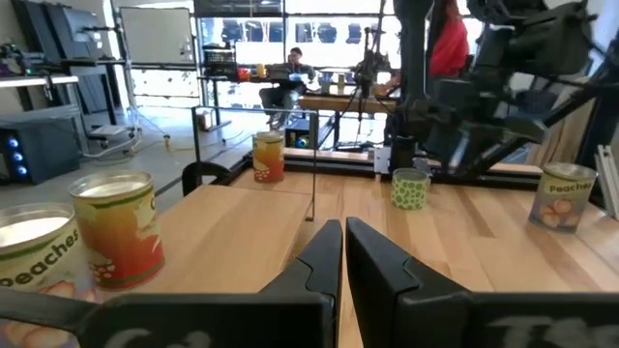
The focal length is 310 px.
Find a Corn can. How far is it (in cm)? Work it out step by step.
Position in the image: (267, 139)
Edge pixels: (268, 131), (268, 182)
Size in the image = 182 - 131 = 51 px
Real size ≈ 10.6 cm
Depth = focal length · real size / size in the image = 310 · 10.6 / 51 = 64.4 cm
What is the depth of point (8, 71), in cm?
262.7
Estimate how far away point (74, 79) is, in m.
3.006
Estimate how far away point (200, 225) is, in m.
0.411
